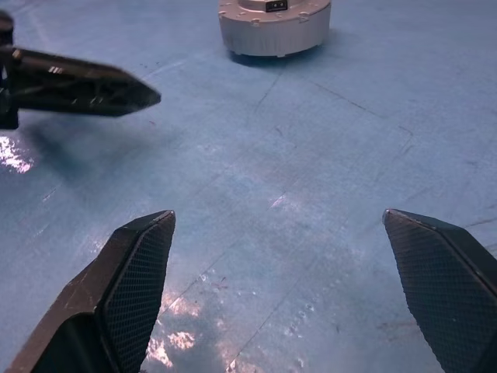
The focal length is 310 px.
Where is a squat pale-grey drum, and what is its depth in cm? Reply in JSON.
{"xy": [274, 25], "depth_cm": 22.8}
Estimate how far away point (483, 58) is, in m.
0.229
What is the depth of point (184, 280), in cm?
13.4
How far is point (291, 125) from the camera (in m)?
0.203
